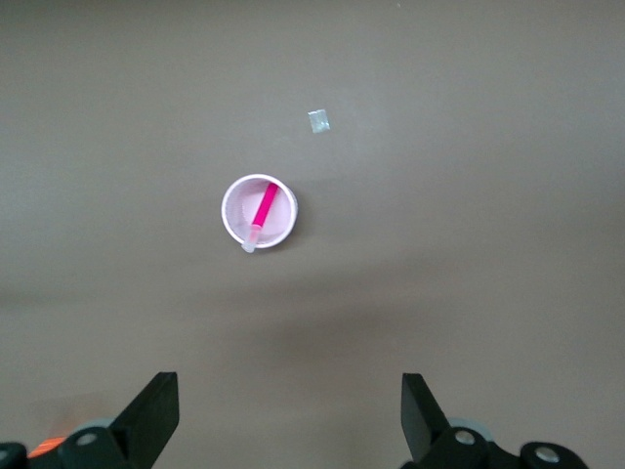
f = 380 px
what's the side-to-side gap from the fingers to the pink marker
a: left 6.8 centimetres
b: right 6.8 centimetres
a: left 6.8 centimetres
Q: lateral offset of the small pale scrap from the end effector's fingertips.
Right 1.6 centimetres.
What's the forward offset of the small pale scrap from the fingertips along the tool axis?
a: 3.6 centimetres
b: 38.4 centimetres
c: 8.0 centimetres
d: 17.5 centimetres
b: 38.4 centimetres
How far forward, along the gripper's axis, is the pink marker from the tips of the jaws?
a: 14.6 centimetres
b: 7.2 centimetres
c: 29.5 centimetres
c: 29.5 centimetres
